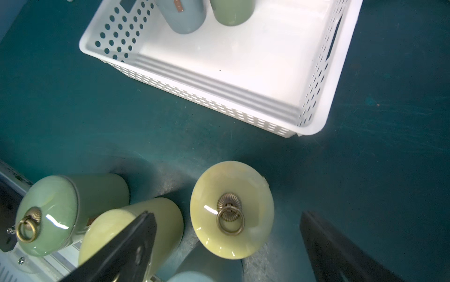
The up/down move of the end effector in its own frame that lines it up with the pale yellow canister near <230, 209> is 3 cm down.
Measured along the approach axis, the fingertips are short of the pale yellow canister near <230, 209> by 3 cm.
